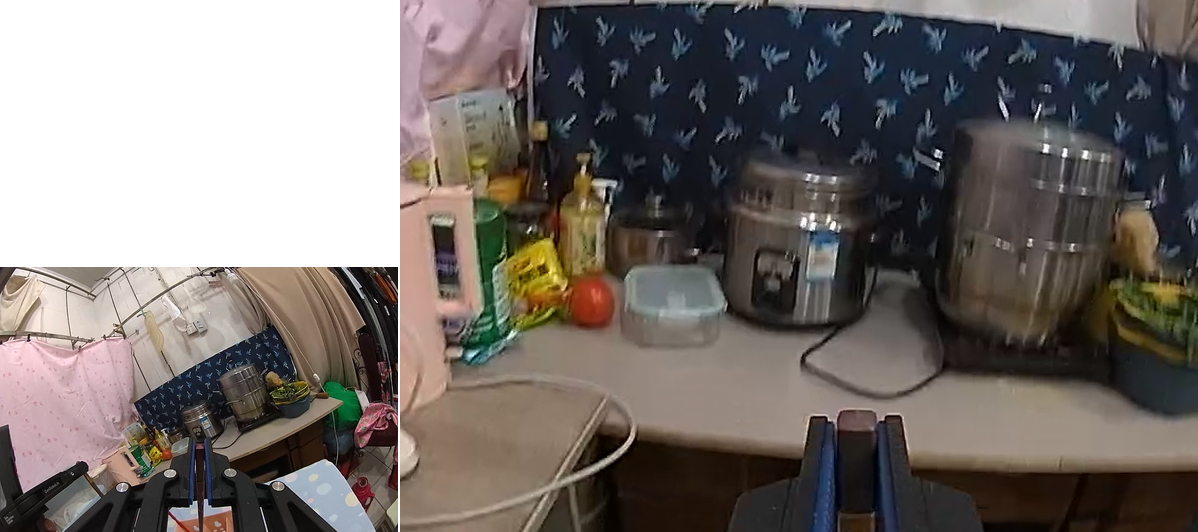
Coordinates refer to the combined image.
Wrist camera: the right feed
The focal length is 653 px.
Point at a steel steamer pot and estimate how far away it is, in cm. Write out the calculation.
Position in the image: (1029, 235)
Edges: (1009, 344), (1046, 124)
Size in the image = sqrt((1046 - 1009)^2 + (344 - 124)^2) = 223 px
Actual size ≈ 33.7 cm
Depth = focal length * actual size / size in the image = 653 * 33.7 / 223 = 98.7 cm
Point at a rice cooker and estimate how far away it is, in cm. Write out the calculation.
Position in the image: (796, 256)
Edges: (727, 235), (870, 246)
Size in the image = sqrt((870 - 727)^2 + (246 - 235)^2) = 143 px
Actual size ≈ 23.0 cm
Depth = focal length * actual size / size in the image = 653 * 23.0 / 143 = 105.0 cm
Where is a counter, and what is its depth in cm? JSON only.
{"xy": [960, 404], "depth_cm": 88.6}
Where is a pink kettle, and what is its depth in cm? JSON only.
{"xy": [404, 287], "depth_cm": 59.0}
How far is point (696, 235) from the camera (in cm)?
122.0
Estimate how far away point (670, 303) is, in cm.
93.2
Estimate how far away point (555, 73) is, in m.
1.186
